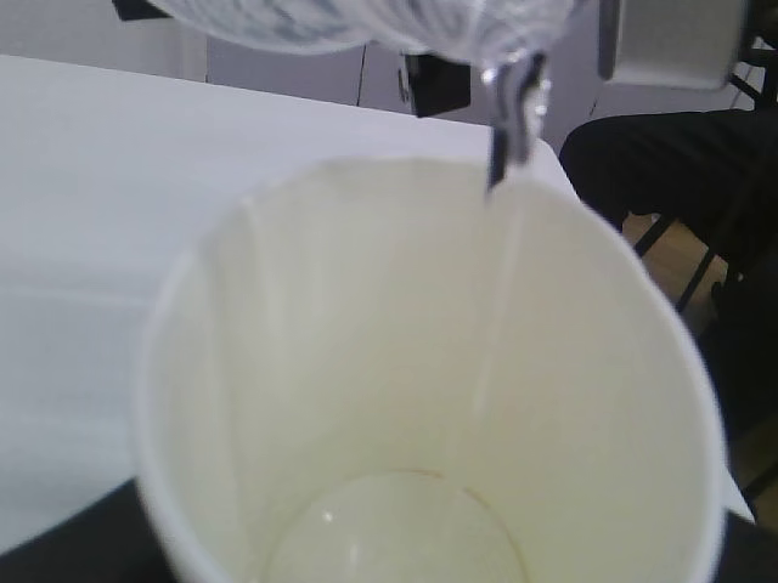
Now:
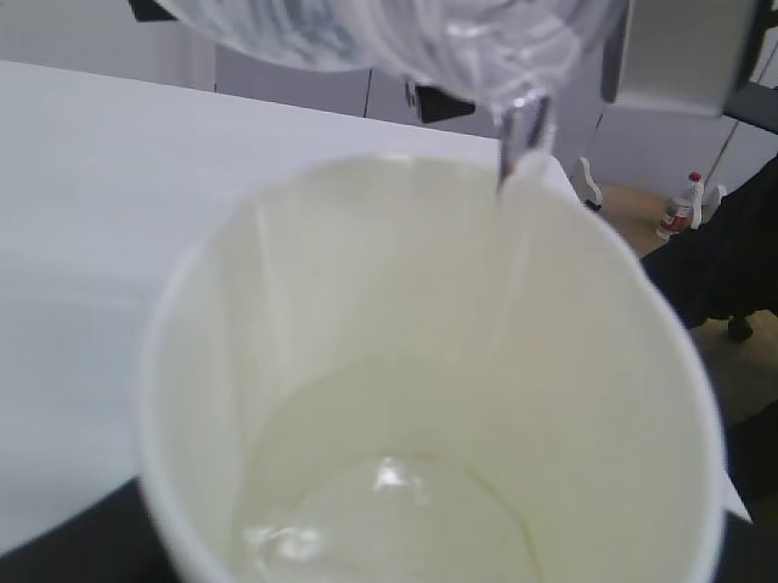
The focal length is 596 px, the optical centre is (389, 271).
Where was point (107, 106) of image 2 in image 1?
[98, 101]
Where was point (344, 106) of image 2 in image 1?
[337, 96]
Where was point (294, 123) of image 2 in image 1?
[288, 115]
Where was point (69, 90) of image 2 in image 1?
[59, 85]
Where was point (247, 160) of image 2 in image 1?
[241, 154]
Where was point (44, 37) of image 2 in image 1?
[32, 30]
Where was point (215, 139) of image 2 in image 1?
[209, 133]
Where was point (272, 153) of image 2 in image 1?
[267, 147]
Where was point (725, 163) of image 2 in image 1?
hidden
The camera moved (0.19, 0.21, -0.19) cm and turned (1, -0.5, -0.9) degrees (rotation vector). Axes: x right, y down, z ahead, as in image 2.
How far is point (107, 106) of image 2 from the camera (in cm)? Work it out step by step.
Same point in image 1: (98, 101)
Lens distortion: small
With the camera's turn undone = (98, 101) rotated by (-1, 0.5, 0.9) degrees = (108, 108)
Disparity in y = 108 - 106 = 2 px, too small to triangulate
Depth ~ 42.9 cm
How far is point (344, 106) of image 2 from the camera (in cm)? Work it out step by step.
Same point in image 1: (337, 96)
Lens distortion: small
With the camera's turn undone = (337, 96) rotated by (-1, 0.5, 0.9) degrees = (345, 107)
Disparity in x = 345 - 344 = 1 px, too small to triangulate
Depth ~ 157.2 cm
